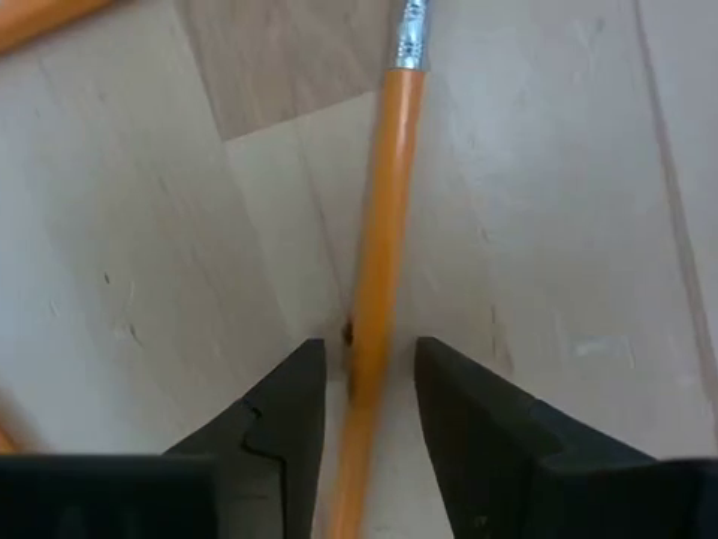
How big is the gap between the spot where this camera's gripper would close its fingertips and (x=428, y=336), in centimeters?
2.1

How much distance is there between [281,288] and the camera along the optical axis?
0.089 meters

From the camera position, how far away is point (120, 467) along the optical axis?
34 millimetres

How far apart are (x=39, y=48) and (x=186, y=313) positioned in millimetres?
51

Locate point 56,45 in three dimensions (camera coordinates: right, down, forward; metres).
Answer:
(-0.051, -0.038, 0.078)

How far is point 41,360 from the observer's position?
0.285 feet

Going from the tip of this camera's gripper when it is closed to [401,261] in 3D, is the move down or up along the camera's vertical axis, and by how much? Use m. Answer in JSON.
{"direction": "up", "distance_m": 0.021}

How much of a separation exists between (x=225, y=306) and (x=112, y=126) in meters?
0.037

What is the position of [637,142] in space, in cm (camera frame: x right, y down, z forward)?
(5.0, -2.3, 9.0)

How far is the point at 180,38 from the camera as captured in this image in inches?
3.15

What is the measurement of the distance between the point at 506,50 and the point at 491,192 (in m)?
0.024

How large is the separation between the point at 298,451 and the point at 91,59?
0.072m

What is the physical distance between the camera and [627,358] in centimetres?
9.7

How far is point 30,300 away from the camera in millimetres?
85

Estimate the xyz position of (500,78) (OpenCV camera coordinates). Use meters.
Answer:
(0.024, -0.033, 0.086)

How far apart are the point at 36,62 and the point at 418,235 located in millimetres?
72

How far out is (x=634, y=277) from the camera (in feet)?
0.309

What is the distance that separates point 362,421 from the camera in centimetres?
9.4

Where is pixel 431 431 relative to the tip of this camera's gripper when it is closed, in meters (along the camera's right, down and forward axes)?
(0.010, 0.012, -0.016)

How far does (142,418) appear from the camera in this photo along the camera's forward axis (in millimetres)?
91

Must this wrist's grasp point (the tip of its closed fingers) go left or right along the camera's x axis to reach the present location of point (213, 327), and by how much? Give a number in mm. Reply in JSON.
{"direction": "left", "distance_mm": 31}

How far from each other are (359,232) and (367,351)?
22 mm
